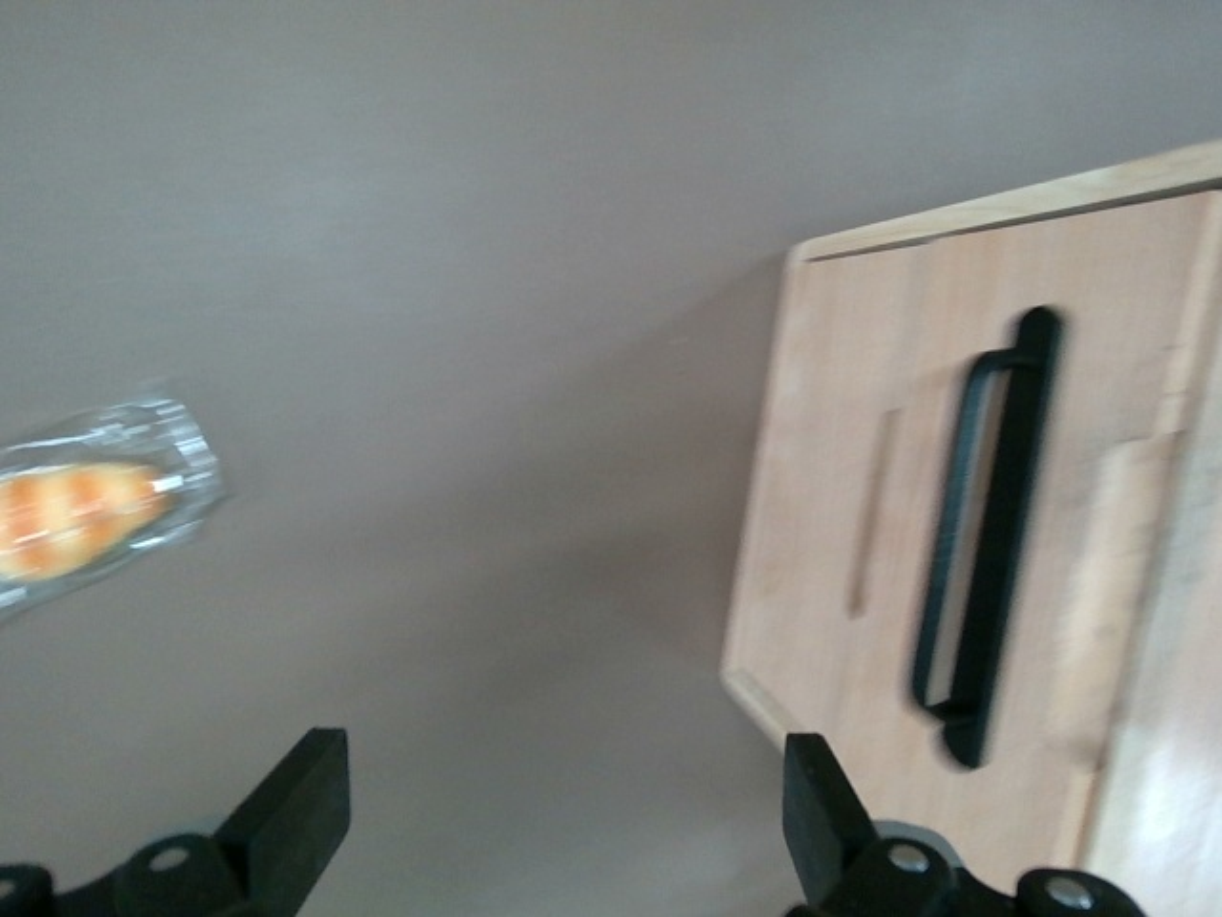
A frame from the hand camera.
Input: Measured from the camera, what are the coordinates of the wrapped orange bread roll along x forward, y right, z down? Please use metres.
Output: (0.400, -0.289, 0.021)
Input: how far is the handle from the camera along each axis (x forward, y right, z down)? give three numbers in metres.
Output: (0.309, 0.155, 0.031)
